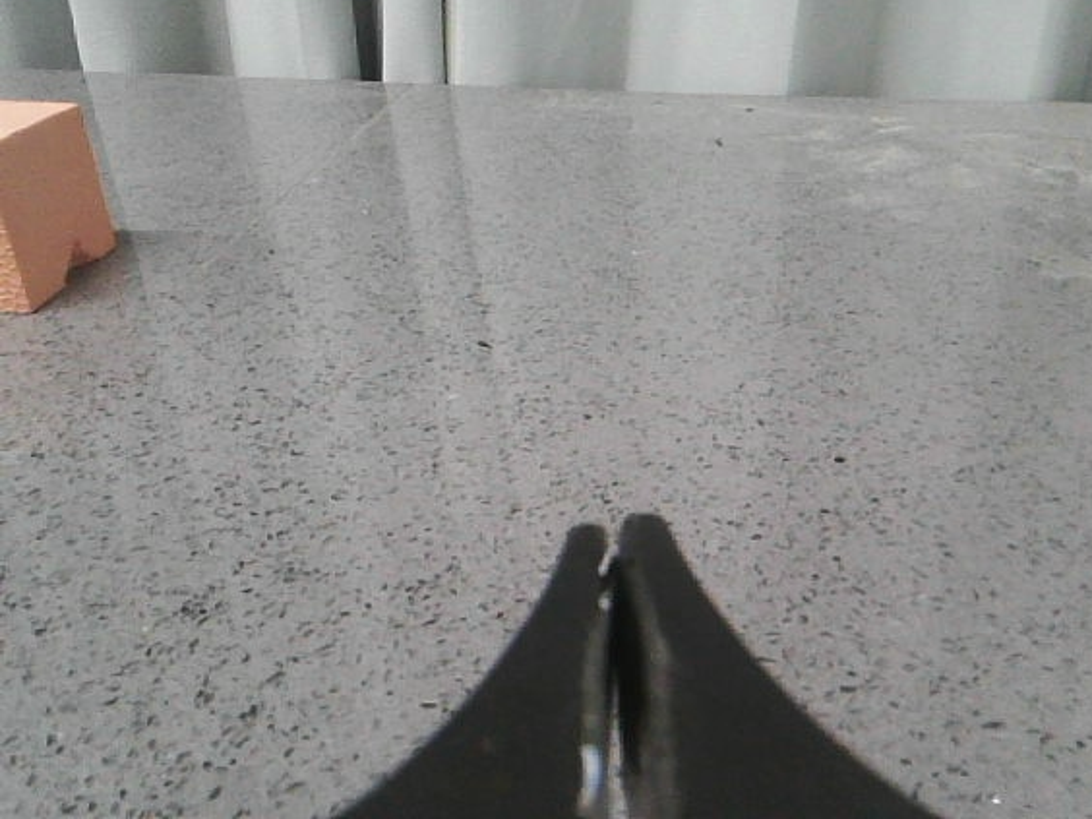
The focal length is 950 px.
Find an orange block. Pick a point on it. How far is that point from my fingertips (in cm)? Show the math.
Where the fingertips would meet: pixel (637, 593), depth ≈ 11.7 cm
Orange block: pixel (49, 202), depth ≈ 35.0 cm
Forward = object depth − fingertip depth = 35.0 − 11.7 = 23.3 cm
Right of the fingertips ≈ -20.8 cm
Down from the fingertips ≈ -7.9 cm
Straight-line distance = √(forward² + right² + down²) = √(23.3² + (-20.8)² + (-7.9)²) = 32.2 cm
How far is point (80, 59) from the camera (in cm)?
66.1
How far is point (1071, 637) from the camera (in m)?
0.213
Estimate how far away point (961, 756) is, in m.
0.186
